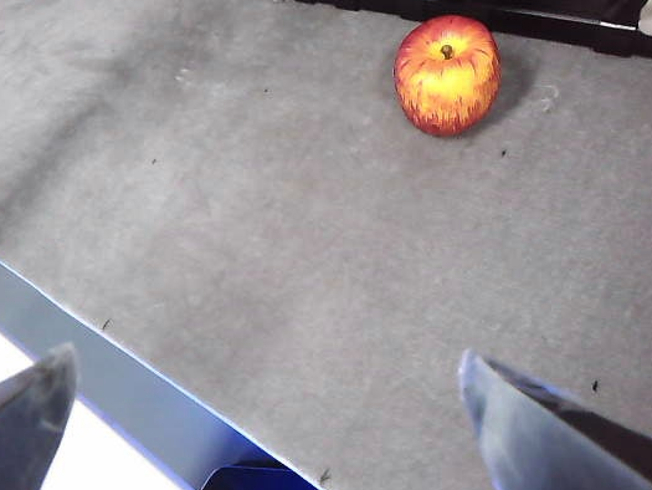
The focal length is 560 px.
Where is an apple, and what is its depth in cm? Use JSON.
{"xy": [446, 69], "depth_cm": 35.9}
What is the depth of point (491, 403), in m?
0.119
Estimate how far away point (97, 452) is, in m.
0.408
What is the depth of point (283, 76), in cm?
50.2
